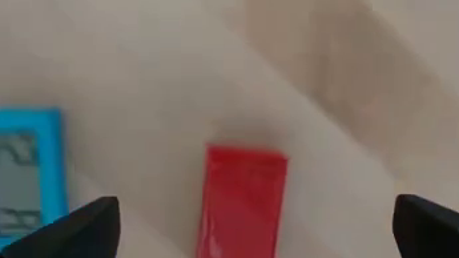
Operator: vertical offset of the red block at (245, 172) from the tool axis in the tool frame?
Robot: Down: 22 mm.
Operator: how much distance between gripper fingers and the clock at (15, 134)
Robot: 122 mm.
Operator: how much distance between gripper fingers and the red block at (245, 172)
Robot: 76 mm.
